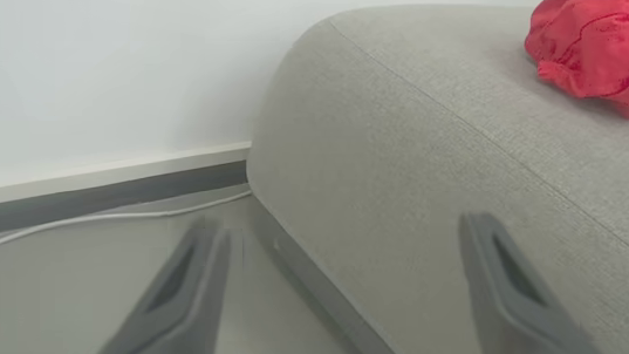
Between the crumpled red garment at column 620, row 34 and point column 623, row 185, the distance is 0.124 meters.
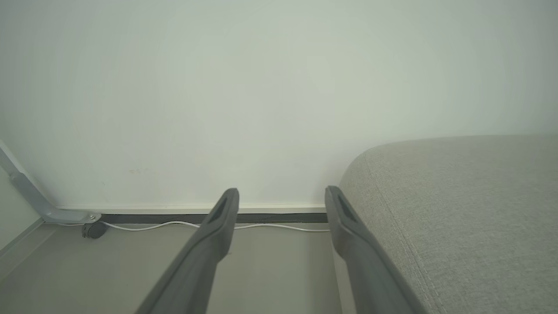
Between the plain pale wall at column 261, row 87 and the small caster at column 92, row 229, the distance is 0.710 meters.
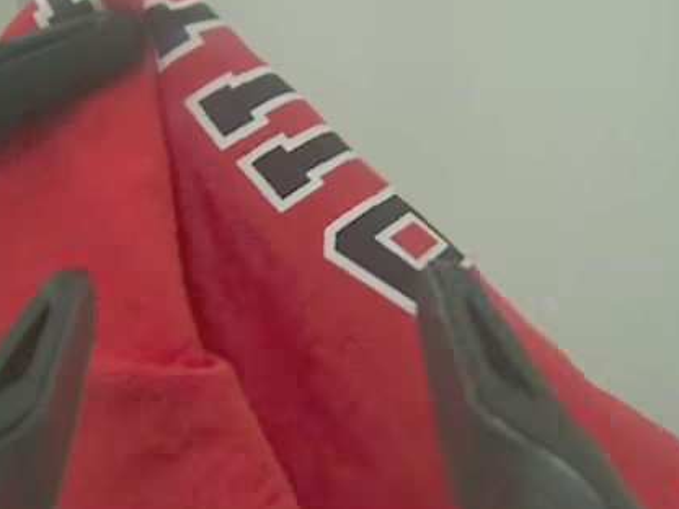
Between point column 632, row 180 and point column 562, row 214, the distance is 0.053 meters.
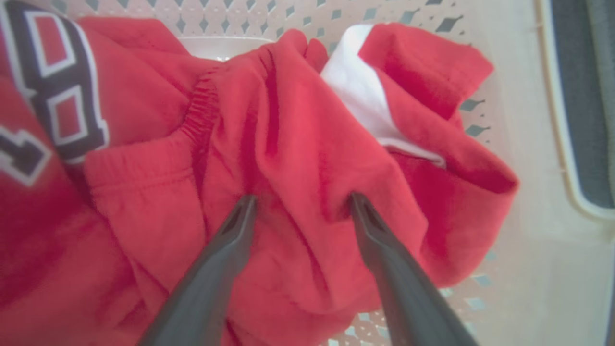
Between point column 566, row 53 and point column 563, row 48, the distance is 0.004 meters.
